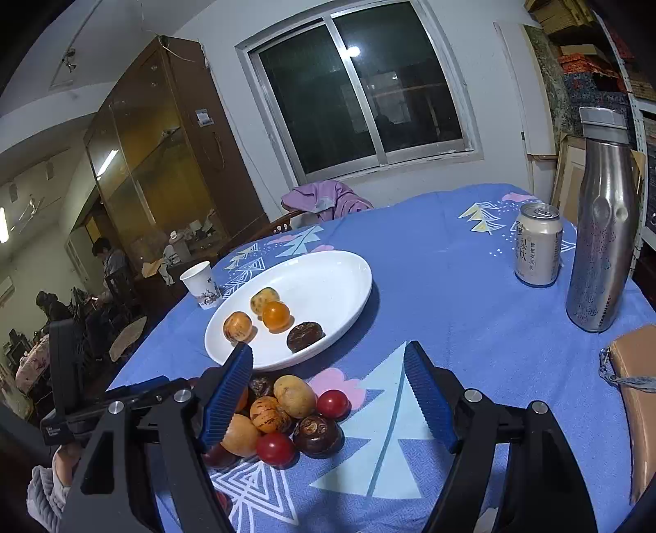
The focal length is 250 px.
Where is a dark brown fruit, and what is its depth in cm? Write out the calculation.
Location: (306, 333)
Edges: (287, 344), (320, 325)
Size in pixels = sqrt((320 - 287)^2 + (344 - 325)^2) = 38 px
Real size: about 4.3 cm
Depth = focal length * real size / size in pixels = 250 * 4.3 / 38 = 28.3 cm
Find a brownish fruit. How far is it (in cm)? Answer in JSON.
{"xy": [269, 417], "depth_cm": 18.9}
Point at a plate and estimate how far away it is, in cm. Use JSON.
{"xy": [324, 287], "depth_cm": 39.2}
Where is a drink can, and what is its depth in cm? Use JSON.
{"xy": [538, 228], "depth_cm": 20.3}
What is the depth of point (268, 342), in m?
0.32
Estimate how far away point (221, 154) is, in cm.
122.7
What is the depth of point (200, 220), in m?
1.46
